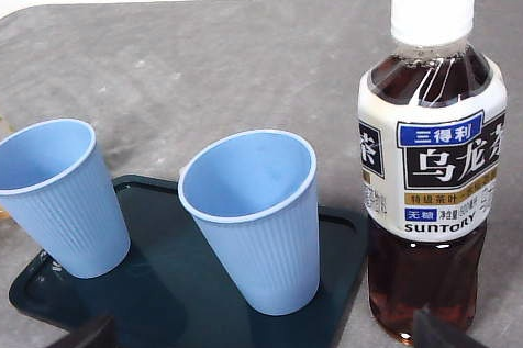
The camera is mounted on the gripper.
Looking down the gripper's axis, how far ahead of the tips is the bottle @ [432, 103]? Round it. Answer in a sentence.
Only counting the approach direction, the bottle @ [432, 103] is forward of the fingertip plane by 4 inches.
